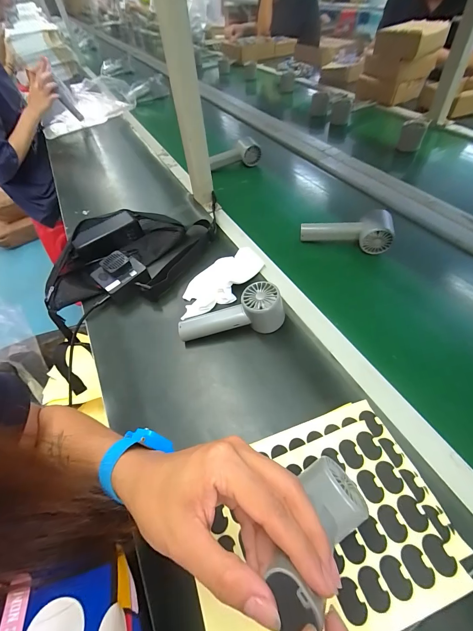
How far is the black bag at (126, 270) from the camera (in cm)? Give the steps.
Endpoints: (45, 303), (215, 220)
Physical size ≈ 36.1 cm
Size in the image = sqrt((215 - 45)^2 + (303 - 220)^2) = 189 px
Focal length ≈ 280 px
Distance = focal length * physical size / size in the image = 280 * 36.1 / 189 = 53.5 cm
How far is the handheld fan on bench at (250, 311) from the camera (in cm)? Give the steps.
Endpoints: (178, 325), (285, 314)
Physical size ≈ 15.5 cm
Size in the image = sqrt((285 - 178)^2 + (325 - 314)^2) = 108 px
Distance = focal length * physical size / size in the image = 280 * 15.5 / 108 = 40.2 cm
